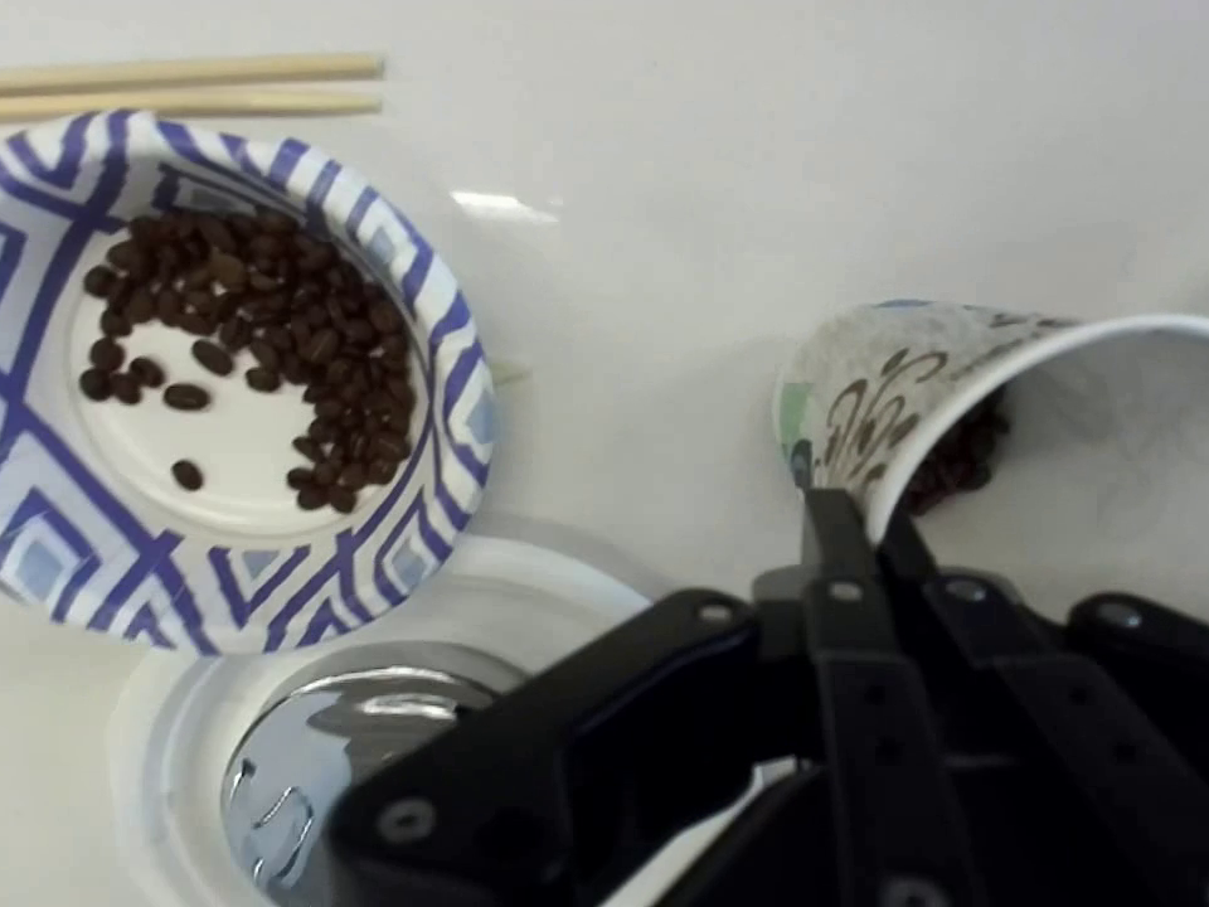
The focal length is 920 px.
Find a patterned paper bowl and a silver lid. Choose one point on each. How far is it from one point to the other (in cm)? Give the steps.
Patterned paper bowl: pixel (116, 558), depth ~ 26.6 cm
Silver lid: pixel (374, 697), depth ~ 31.7 cm
Difference in the image plane ~ 7.8 cm
Depth difference = 31.7 - 26.6 = 5.1 cm
Total distance = sqrt(difference in the image plane**2 + depth difference**2) = sqrt(7.8**2 + 5.1**2) = 9.3 cm
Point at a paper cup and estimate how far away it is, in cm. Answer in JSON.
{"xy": [1163, 495], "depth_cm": 19.9}
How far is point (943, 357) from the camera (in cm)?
16.8
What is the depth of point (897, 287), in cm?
28.6
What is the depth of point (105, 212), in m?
0.245
